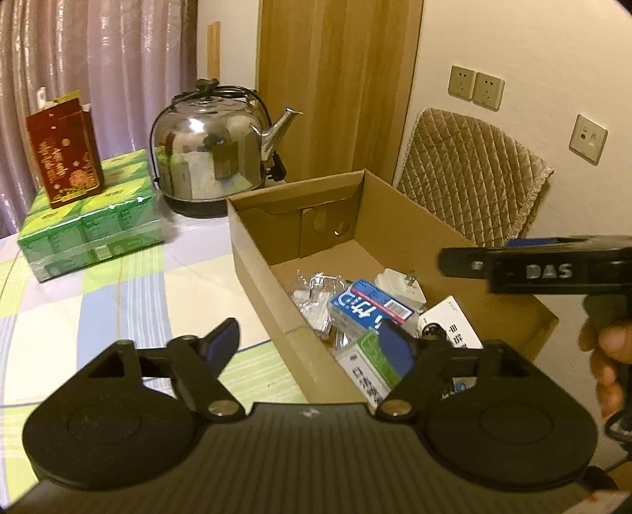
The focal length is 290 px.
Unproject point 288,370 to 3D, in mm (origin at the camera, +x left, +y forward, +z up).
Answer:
(24, 304, -128)

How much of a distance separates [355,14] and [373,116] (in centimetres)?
31.1

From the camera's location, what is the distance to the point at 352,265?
0.45 meters

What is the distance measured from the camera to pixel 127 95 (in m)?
0.99

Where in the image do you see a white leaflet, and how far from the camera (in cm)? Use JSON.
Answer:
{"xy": [454, 320], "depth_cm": 29.8}

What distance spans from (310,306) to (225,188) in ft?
1.00

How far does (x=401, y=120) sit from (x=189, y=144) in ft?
2.19

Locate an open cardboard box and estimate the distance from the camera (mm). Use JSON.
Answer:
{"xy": [260, 261], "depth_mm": 261}

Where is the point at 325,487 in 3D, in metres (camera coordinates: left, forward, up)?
(-0.002, 0.039, -0.040)

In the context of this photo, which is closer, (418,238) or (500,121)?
(418,238)

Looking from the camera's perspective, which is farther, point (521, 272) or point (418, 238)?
point (418, 238)

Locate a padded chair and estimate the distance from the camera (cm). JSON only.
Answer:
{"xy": [474, 170], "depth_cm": 63.7}

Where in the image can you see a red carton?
[63,154]

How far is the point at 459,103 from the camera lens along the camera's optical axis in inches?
25.97

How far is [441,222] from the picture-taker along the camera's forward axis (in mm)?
326

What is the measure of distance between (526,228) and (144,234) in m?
0.81

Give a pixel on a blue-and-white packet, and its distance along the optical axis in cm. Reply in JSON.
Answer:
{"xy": [369, 307], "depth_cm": 28.0}

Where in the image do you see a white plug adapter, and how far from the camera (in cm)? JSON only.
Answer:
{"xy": [401, 287], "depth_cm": 35.3}

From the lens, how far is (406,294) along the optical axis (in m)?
0.34

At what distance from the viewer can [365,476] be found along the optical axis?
0.04m

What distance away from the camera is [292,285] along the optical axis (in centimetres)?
40.7

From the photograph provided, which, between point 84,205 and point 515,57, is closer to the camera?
point 84,205

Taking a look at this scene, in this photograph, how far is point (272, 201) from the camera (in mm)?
366
